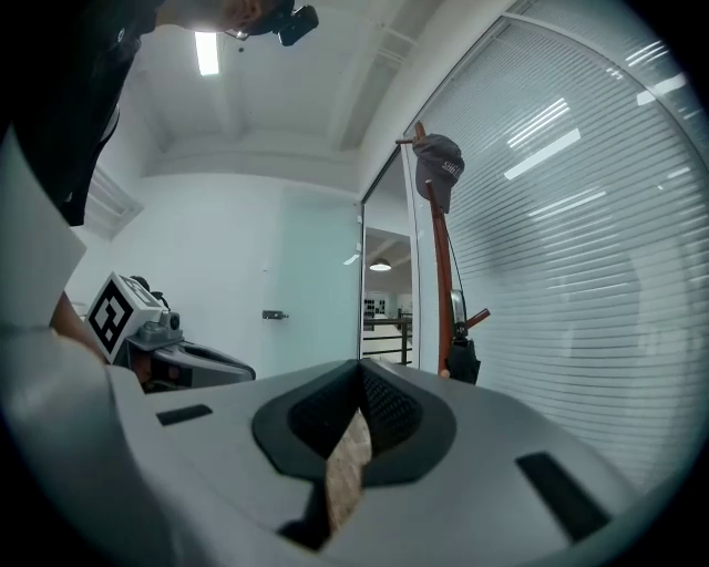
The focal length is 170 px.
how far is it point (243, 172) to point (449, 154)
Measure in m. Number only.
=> 2.12
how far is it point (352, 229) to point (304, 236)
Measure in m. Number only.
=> 0.53
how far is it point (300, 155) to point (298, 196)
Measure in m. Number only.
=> 0.71
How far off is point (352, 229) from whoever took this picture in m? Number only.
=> 1.78
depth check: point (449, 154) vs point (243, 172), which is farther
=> point (243, 172)
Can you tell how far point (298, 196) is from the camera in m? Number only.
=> 1.65
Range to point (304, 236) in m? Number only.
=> 1.57
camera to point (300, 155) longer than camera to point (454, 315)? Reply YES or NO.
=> YES
